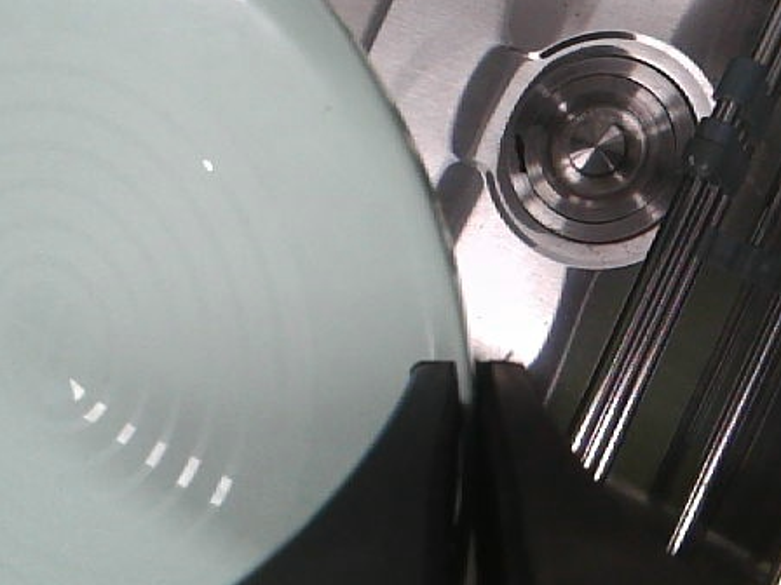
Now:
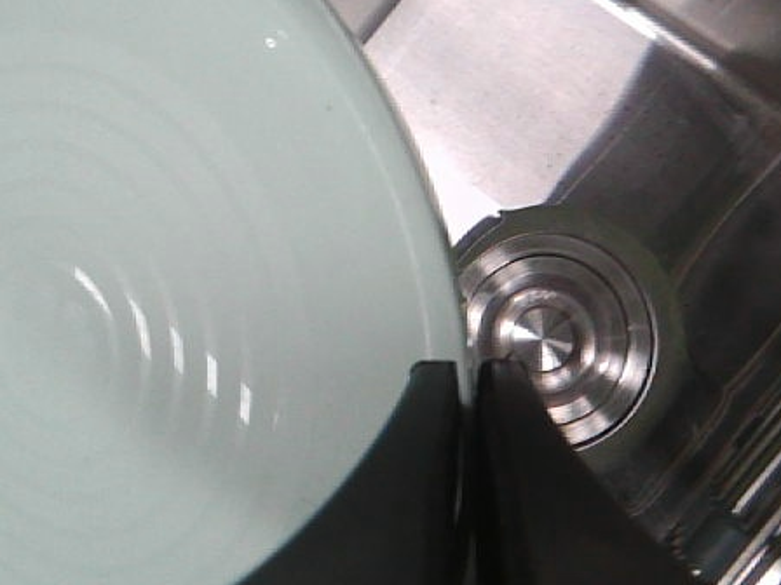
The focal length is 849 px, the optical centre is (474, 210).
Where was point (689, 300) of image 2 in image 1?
[716, 73]
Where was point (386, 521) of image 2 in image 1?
on the gripper
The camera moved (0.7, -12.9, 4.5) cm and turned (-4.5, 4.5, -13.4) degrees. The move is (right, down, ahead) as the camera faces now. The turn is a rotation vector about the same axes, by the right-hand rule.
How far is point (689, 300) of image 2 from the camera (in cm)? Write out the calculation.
Same point in image 1: (716, 73)
Lens distortion: small
Without the rotation = (716, 73) rotated by (4.5, -4.5, 13.4) degrees = (681, 60)
Disparity in y = 60 − 300 = -240 px
Pixels from centre = 60 − 210 = -150 px
Depth = (focal length × move down − pixels from centre × move ahead) / disparity = (849 × (-12.9) − (-150) × 4.5) / (-240) = (-10952.1 − (-675)) / (-240) = -10277.1 / (-240) = 42.8 cm
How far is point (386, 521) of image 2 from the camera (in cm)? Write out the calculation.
Same point in image 1: it moves with the camera, so can't triangulate
Depth by eye ≈ 7.5 cm
